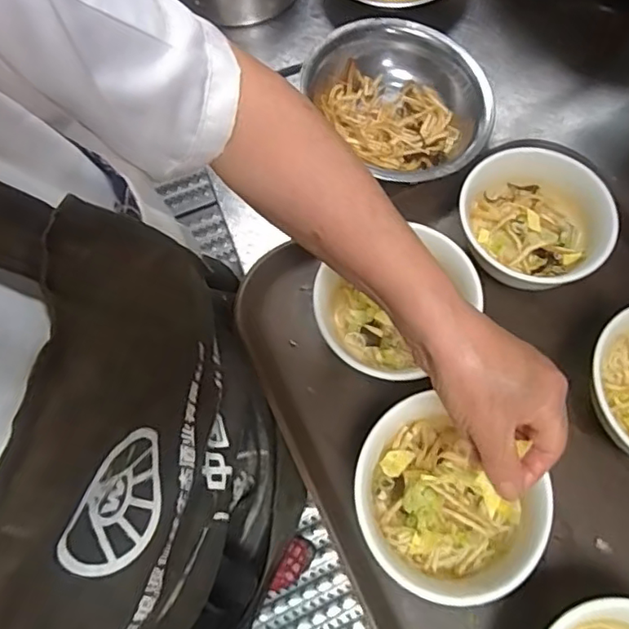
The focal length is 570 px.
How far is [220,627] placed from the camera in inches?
15.57

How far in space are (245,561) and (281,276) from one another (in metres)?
0.229

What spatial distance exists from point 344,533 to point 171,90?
0.343 meters

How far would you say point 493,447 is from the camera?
1.014 ft

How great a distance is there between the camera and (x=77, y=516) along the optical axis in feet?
0.744

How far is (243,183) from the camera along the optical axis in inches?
13.17

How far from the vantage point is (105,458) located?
8.94 inches

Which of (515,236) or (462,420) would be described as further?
(515,236)

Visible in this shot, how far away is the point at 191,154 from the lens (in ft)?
1.053

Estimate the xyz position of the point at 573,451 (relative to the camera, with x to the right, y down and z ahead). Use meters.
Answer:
(0.212, 0.110, 0.463)

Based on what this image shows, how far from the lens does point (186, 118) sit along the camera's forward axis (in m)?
0.299

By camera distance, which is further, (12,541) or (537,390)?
(537,390)

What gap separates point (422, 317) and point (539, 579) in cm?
25.6

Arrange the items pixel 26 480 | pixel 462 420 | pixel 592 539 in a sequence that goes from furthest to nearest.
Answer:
pixel 592 539, pixel 462 420, pixel 26 480

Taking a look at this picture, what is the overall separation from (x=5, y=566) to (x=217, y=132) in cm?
21.4

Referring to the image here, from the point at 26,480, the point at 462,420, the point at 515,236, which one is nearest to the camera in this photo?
the point at 26,480

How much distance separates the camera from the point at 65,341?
0.219m

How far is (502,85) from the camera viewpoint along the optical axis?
60.8 cm

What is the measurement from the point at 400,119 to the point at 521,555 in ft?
1.364

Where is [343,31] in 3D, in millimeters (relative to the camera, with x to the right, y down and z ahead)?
(31, -300, 569)

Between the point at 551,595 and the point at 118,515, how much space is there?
329 mm

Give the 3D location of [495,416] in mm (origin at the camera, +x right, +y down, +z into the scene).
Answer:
(96, 52, 301)
